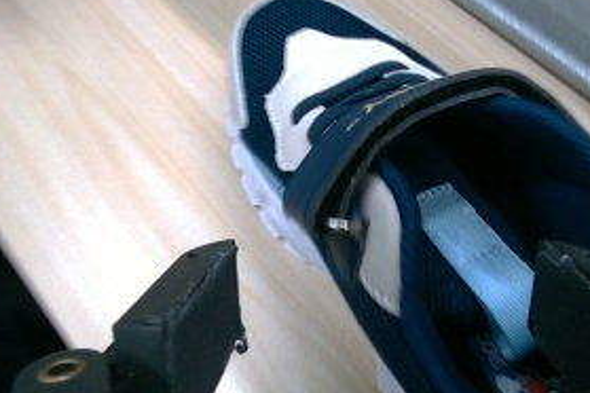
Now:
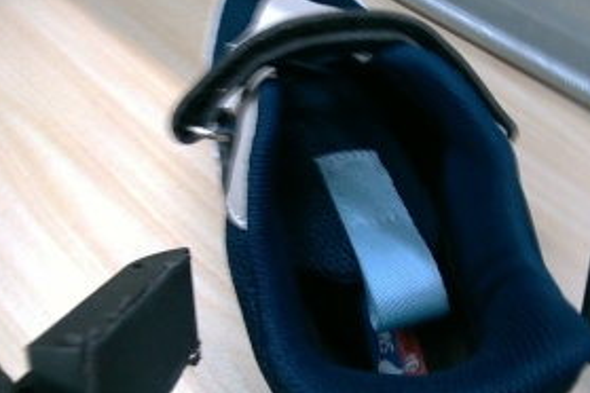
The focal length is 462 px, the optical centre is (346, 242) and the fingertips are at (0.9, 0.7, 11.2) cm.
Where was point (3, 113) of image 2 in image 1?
[86, 105]
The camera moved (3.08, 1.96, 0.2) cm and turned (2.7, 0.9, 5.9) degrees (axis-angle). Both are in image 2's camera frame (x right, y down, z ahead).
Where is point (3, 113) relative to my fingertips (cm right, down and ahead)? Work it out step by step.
Same point in image 1: (86, 105)
Lens distortion: small
Corrected for the turn = (86, 105) rotated by (-2.7, -0.9, -5.9) degrees = (68, 155)
Parallax in x = 68 − 3 = 65 px
Pixels from centre = 68 − 346 = -278 px
Depth = (focal length × move right − pixels from centre × move ahead) / parallax = (462 × 3.08 − (-278) × 0.2) / 65 = (1422.96 − (-55.6)) / 65 = 1478.56 / 65 = 22.7 cm
Right of the camera ≈ -17.0 cm
Down from the camera ≈ -6.5 cm
From the fingertips = (right, down, depth) − fingertips = (-17.0, -6.5, 22.7) − (0.9, 0.7, 11.2) = (-17.9, -7.2, 11.5) cm
Would closing now pinch that exact spot? no
